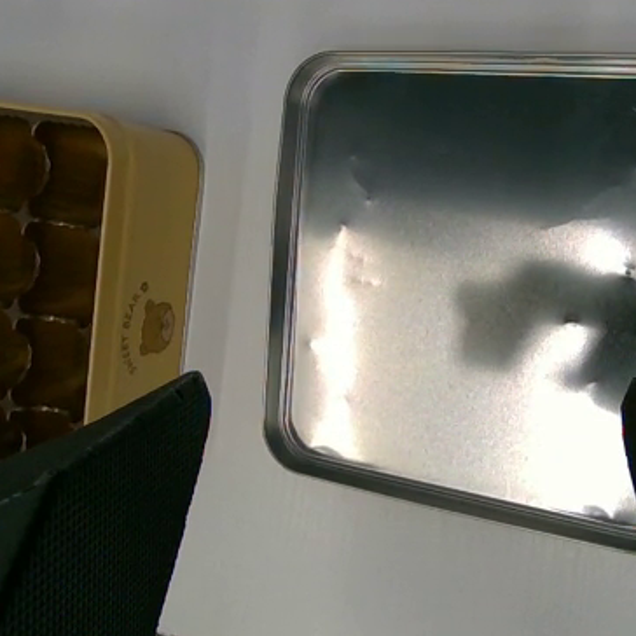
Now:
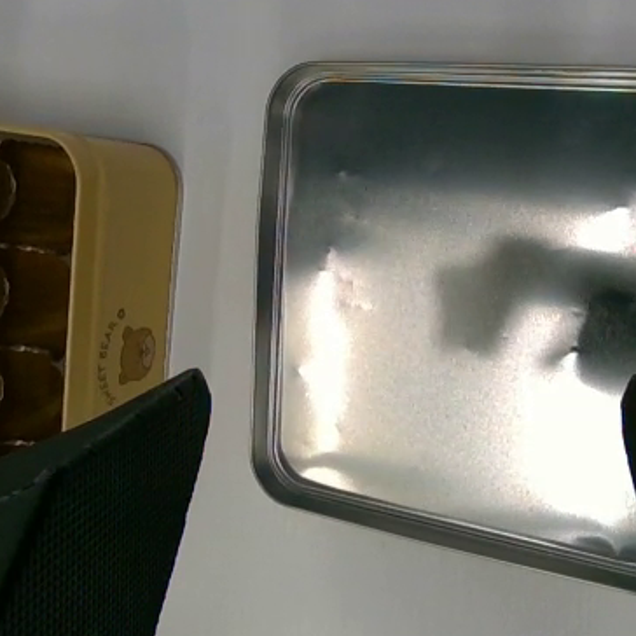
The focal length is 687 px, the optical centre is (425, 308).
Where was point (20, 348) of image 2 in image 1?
[49, 318]
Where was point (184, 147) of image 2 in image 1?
[206, 133]
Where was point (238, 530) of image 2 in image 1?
[249, 499]
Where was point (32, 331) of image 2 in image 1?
[60, 305]
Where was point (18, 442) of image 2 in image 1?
[44, 408]
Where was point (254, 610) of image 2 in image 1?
[263, 578]
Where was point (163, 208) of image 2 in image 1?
[185, 190]
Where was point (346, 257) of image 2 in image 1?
[357, 235]
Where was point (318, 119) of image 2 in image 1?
[334, 107]
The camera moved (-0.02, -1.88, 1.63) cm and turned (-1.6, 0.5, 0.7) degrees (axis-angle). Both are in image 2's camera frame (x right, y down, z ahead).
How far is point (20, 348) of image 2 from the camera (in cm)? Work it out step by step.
In image 1: (49, 318)
Lens distortion: small
Without the rotation = (49, 318) rotated by (1.6, -0.5, -0.7) degrees = (41, 303)
Disparity in y = 303 - 348 = -45 px
Pixels from centre = 303 - 308 = -5 px
Depth = (focal length * move down - pixels from centre * move ahead) / disparity = (687 * (-1.88) - (-5) * 1.63) / (-45) = (-1291.56 - (-8.15)) / (-45) = -1283.41 / (-45) = 28.5 cm
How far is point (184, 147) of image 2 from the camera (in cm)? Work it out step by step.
In image 1: (206, 133)
Lens distortion: small
Without the rotation = (206, 133) rotated by (1.6, -0.5, -0.7) degrees = (195, 115)
Disparity in y = 115 - 147 = -32 px
Pixels from centre = 115 - 308 = -193 px
Depth = (focal length * move down - pixels from centre * move ahead) / disparity = (687 * (-1.88) - (-193) * 1.63) / (-32) = (-1291.56 - (-314.59)) / (-32) = -976.97 / (-32) = 30.5 cm
